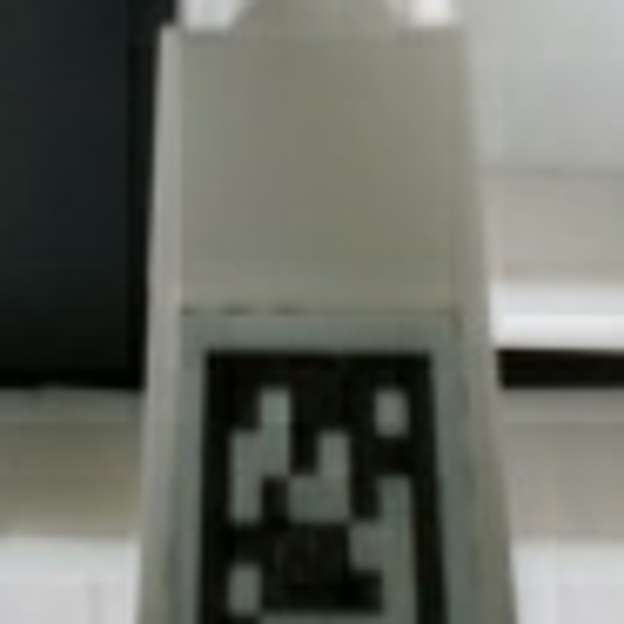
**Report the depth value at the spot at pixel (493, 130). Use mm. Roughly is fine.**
It's roughly 199 millimeters from the lens.

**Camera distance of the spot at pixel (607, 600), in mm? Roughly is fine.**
Roughly 197 millimeters.

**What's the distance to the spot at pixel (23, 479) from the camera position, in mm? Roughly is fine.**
It's 201 millimeters away.

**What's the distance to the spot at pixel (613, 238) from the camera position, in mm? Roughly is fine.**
Somewhere near 189 millimeters.

